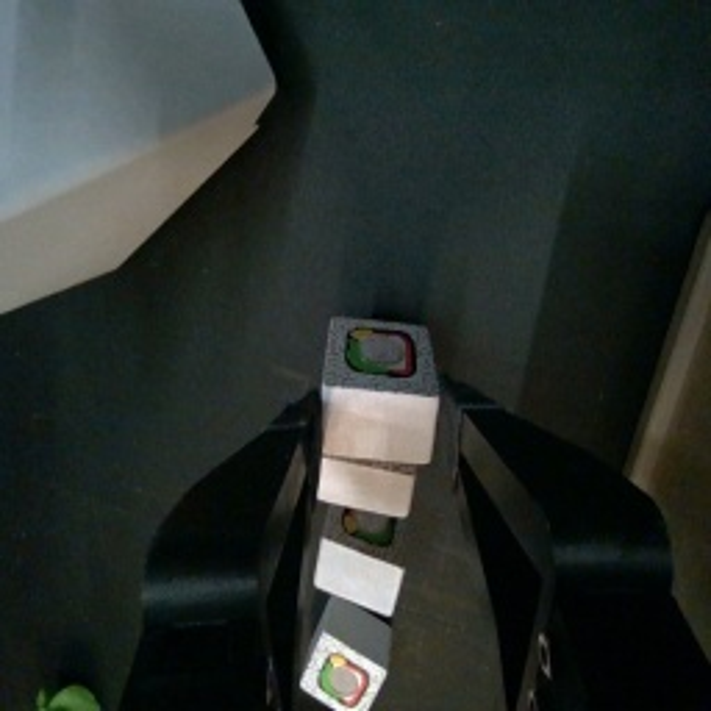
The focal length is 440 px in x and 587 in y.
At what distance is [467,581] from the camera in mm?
226

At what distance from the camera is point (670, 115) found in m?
0.161

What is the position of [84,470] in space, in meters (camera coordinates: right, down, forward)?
(-0.158, 0.051, 0.249)

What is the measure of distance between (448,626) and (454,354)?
0.117m

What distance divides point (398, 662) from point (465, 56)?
0.764 feet

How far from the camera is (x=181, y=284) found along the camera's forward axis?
211 millimetres

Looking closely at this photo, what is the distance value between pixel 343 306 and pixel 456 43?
9.3 centimetres

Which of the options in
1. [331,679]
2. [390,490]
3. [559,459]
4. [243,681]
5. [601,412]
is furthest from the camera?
[331,679]

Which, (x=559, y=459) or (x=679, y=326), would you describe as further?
(x=679, y=326)

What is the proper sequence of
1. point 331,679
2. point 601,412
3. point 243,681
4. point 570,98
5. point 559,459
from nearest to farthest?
point 243,681, point 559,459, point 570,98, point 601,412, point 331,679

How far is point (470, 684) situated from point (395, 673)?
0.138 feet

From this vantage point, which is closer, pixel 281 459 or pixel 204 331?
pixel 281 459

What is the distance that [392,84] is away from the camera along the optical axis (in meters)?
0.174

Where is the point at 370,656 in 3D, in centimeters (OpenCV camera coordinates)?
(0.7, 11.7, 22.4)

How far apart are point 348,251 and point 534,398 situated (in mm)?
97

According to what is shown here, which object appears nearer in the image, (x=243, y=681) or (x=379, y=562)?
(x=243, y=681)

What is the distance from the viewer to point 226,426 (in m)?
0.226

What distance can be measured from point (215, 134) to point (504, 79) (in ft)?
0.361

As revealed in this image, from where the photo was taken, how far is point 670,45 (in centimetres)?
15.6

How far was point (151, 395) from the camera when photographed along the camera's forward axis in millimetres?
229

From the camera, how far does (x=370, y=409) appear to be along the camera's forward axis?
0.131 m

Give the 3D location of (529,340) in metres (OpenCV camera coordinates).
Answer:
(0.075, -0.004, 0.190)

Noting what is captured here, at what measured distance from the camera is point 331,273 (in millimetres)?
197
